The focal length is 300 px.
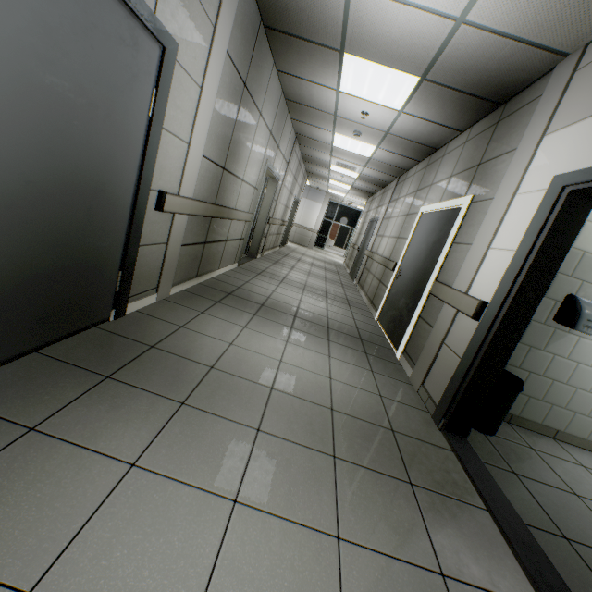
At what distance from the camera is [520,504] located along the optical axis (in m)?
1.98

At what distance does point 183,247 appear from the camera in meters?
3.46

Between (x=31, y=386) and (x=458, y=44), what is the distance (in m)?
4.30

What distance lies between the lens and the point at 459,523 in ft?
5.45

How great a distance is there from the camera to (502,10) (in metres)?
2.31

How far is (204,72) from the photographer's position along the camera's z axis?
266 centimetres

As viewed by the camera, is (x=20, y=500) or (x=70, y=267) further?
(x=70, y=267)

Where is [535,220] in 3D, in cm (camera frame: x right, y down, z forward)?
(182, -57, 225)

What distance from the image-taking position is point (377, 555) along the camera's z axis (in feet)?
4.39

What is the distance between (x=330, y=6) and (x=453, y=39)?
121 cm

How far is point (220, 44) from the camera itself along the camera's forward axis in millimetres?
2725

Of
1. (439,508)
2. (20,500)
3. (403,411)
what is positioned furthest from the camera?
(403,411)

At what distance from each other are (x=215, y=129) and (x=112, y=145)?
1.62m

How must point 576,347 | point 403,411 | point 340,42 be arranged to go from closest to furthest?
point 403,411, point 576,347, point 340,42

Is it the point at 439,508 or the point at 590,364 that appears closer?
the point at 439,508

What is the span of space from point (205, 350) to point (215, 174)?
7.44 feet

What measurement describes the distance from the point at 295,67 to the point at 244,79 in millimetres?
1125

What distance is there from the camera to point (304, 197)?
16.9m

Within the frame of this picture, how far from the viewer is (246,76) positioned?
357cm

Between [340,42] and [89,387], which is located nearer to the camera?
[89,387]

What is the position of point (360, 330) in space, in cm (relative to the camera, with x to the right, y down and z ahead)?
(101, 55, 466)

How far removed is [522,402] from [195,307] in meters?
3.68

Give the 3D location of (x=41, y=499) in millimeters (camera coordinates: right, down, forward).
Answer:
(-967, 770, 1123)
